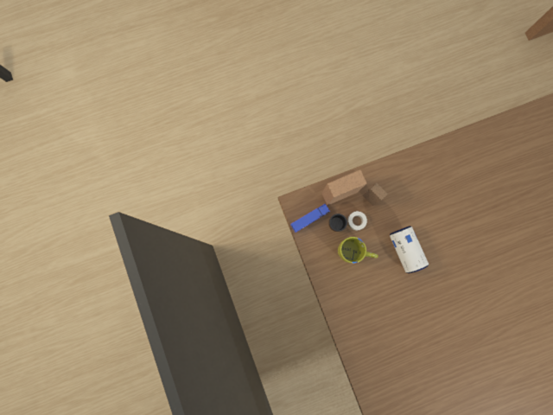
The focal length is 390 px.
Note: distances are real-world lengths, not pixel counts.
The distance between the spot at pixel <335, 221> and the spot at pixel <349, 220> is 41 mm.
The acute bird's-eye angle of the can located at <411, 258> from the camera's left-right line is 68 degrees.
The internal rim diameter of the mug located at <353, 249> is 66 mm.
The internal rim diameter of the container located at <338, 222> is 44 mm.
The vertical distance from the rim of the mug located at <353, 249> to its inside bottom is 71 mm.
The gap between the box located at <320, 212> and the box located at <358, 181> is 8 mm.
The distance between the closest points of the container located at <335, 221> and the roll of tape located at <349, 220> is 9 mm.
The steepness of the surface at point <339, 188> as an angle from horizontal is 0 degrees.
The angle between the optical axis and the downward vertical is 9 degrees.
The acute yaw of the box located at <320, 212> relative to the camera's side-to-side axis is 31 degrees.
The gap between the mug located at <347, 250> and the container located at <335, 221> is 26 mm.
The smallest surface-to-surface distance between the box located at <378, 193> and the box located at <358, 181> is 18 mm.
